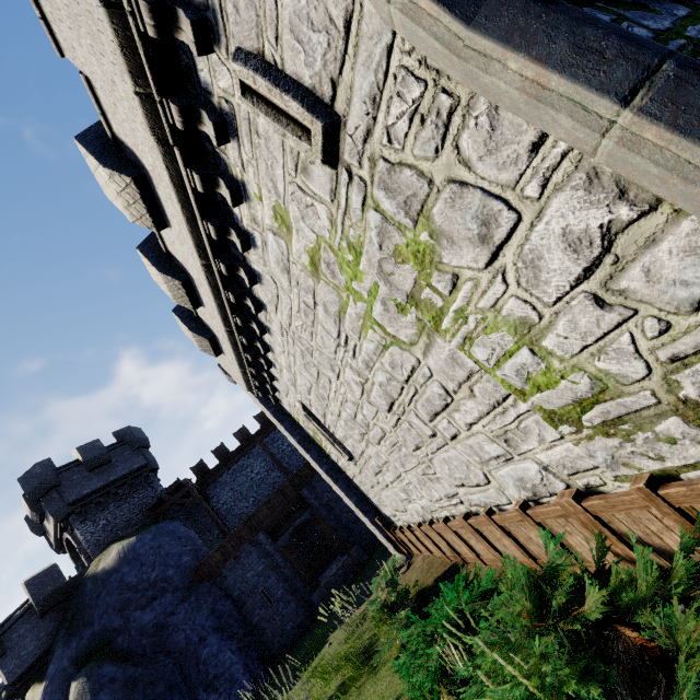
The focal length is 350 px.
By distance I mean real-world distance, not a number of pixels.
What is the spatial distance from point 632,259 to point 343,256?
305cm

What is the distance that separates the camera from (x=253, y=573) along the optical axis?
1764 centimetres

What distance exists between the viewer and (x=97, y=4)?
4113 millimetres

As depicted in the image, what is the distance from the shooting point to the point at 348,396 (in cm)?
756

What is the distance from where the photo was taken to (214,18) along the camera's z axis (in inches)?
141

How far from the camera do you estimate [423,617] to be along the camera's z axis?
7559 millimetres

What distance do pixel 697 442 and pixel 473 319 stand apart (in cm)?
191

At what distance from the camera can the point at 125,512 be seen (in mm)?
22125

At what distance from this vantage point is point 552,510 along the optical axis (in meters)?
4.20

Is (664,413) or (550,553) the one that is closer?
(664,413)

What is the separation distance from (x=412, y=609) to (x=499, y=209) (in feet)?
29.1

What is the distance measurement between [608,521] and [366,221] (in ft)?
13.3

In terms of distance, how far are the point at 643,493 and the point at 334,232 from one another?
13.2 ft

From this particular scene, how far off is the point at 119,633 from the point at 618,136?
22.8 metres

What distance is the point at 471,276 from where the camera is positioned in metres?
3.20

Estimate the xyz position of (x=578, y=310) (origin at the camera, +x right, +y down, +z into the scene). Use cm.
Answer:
(174, -30, 267)

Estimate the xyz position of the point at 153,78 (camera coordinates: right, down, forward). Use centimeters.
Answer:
(-247, -342, 440)

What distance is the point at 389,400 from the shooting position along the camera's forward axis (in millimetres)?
6172

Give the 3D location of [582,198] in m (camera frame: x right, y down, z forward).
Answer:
(1.47, -0.96, 2.21)

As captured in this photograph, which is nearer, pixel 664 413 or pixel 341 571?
pixel 664 413

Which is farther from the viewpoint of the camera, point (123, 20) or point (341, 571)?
point (341, 571)

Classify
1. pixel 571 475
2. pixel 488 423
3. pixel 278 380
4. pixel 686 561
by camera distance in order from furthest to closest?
pixel 278 380, pixel 488 423, pixel 571 475, pixel 686 561

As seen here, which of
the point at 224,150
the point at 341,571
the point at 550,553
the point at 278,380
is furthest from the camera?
the point at 341,571
